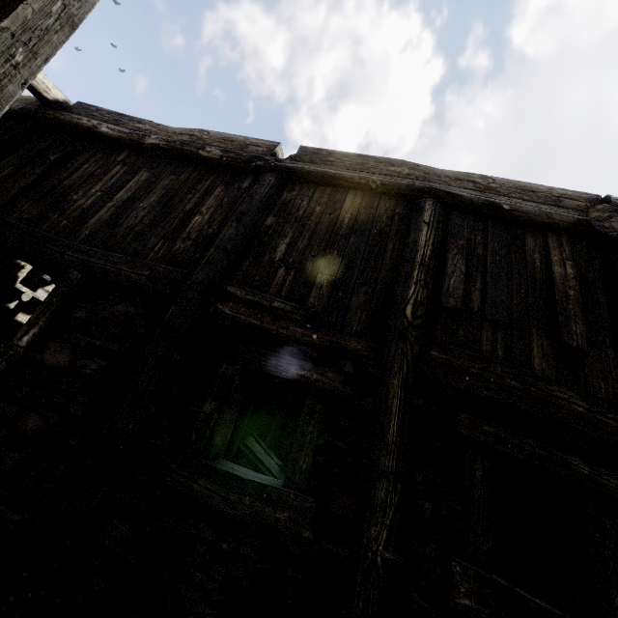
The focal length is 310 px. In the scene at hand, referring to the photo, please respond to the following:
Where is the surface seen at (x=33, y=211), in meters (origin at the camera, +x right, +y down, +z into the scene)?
(-4.08, -1.44, 4.57)

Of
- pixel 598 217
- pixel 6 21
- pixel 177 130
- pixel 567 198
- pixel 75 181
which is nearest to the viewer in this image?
pixel 6 21

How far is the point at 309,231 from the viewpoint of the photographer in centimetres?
414

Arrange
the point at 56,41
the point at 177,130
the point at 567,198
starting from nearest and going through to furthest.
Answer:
1. the point at 56,41
2. the point at 567,198
3. the point at 177,130

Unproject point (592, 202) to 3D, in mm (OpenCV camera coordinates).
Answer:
(3726, -1403, 4062)

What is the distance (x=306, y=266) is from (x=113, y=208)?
312 cm

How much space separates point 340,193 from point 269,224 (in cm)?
115

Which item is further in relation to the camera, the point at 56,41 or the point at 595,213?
the point at 595,213

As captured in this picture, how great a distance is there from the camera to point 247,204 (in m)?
4.30

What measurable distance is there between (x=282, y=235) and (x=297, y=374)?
1.94 metres

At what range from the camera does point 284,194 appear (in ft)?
15.0

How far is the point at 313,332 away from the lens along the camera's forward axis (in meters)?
3.41

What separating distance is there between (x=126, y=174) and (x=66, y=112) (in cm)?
234

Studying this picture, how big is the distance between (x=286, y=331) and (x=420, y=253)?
1.86m

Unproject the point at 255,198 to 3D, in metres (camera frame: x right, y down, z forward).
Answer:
(-0.76, -1.56, 4.36)

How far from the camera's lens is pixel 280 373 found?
3.12 m

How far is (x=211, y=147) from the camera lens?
5.07 meters

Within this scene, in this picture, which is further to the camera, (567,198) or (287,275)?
(567,198)

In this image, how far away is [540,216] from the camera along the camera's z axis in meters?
3.95

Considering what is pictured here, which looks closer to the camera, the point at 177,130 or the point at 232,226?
the point at 232,226

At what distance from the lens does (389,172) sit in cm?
462

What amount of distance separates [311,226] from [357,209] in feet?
2.33

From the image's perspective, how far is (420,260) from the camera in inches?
144
